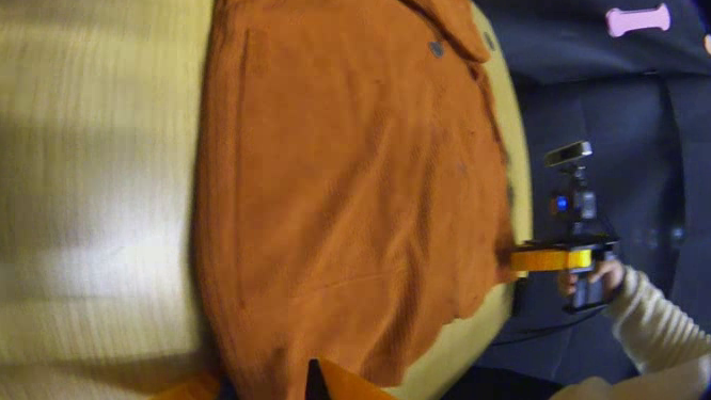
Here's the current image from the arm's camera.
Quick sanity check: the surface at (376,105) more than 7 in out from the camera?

Yes

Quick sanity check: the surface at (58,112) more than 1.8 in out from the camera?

Yes

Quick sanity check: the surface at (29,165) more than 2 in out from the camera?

Yes

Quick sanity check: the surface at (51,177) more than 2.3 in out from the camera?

Yes

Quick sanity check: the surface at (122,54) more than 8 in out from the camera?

No

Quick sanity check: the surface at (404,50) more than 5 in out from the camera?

Yes

